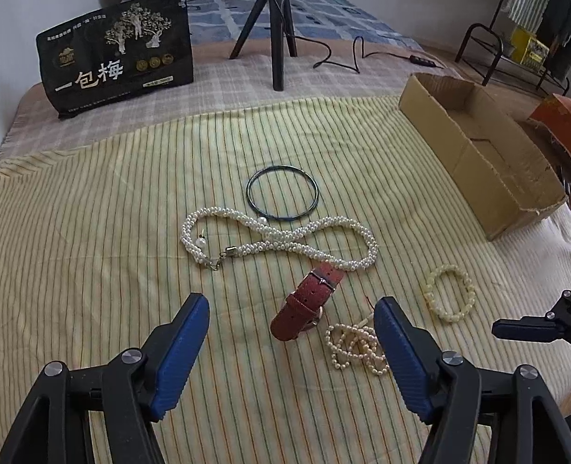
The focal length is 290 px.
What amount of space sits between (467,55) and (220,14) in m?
2.04

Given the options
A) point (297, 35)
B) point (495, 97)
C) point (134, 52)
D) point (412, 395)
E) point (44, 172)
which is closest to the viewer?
point (412, 395)

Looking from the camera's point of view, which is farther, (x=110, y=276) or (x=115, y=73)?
(x=115, y=73)

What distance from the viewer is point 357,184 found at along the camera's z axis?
0.971 ft

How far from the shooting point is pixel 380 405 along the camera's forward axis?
0.602ft

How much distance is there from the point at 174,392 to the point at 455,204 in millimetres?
335

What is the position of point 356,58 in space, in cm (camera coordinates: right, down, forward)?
(14.0, -34.4, 48.8)

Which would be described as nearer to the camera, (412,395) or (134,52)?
(412,395)

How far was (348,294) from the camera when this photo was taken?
0.759 ft

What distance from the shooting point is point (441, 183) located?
313 millimetres

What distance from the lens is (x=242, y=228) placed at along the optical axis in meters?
0.26

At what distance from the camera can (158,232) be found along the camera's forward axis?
0.24 meters

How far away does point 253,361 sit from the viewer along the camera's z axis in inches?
7.74

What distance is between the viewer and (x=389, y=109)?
39.0 centimetres

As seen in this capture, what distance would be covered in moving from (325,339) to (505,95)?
2.15m

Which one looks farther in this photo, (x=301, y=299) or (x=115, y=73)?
(x=115, y=73)

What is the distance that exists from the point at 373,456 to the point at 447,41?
2465mm

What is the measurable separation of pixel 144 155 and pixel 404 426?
0.36 m

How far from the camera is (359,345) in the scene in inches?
8.23

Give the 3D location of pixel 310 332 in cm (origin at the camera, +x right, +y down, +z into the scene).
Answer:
(1.9, 7.7, 21.3)

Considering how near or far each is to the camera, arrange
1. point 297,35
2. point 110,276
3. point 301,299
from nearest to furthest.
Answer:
point 301,299
point 110,276
point 297,35

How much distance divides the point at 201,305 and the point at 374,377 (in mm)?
158

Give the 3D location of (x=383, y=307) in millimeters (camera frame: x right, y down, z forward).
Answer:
(39, 30, 106)
